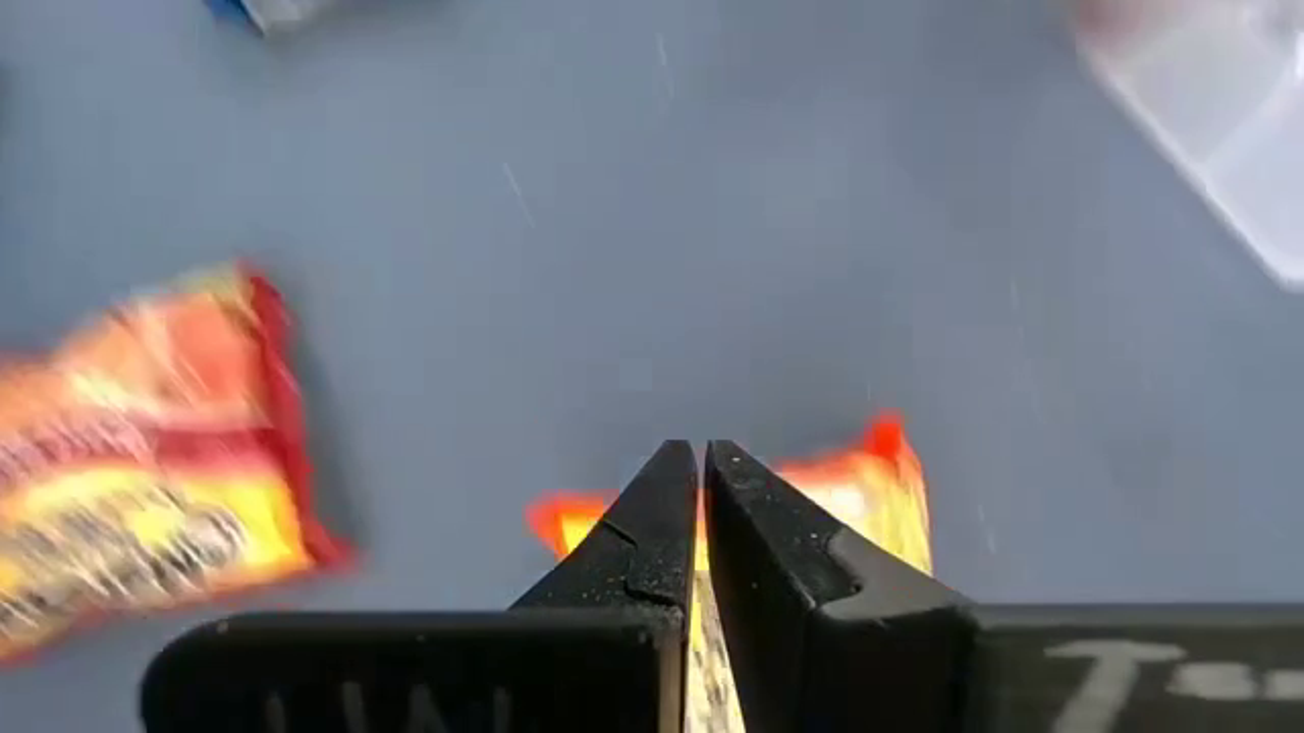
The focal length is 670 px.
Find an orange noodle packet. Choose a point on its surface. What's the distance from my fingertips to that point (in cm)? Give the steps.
Where the fingertips would meet: pixel (712, 473), depth ≈ 10.9 cm
Orange noodle packet: pixel (155, 491), depth ≈ 21.4 cm
Forward = object depth - fingertip depth = 21.4 - 10.9 = 10.5 cm
Right of the fingertips ≈ -17.1 cm
Down from the fingertips ≈ 2.4 cm
Distance = √(forward² + right² + down²) = √(10.5² + (-17.1)² + 2.4²) = 20.2 cm
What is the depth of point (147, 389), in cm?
22.0
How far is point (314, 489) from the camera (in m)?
0.243
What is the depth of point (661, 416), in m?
0.229
